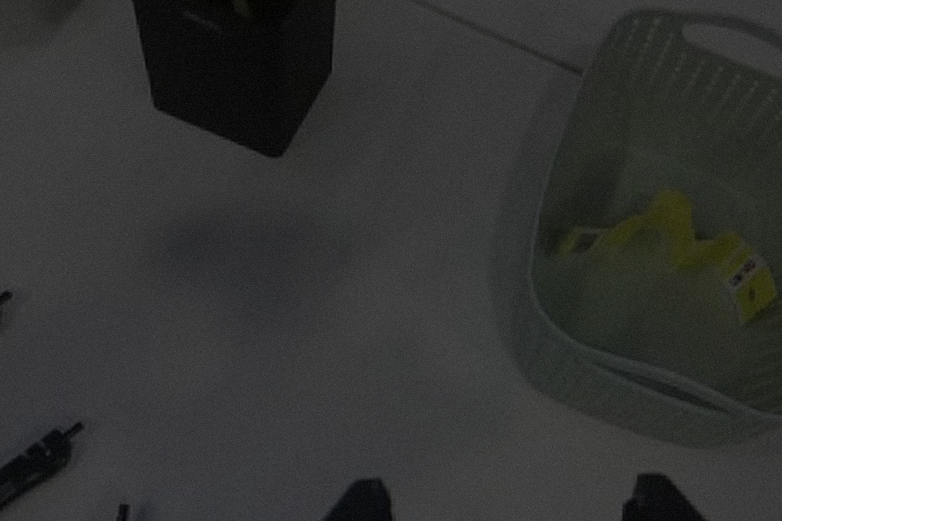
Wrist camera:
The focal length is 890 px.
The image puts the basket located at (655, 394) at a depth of 384 mm.
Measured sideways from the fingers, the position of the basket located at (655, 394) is 69 mm right.
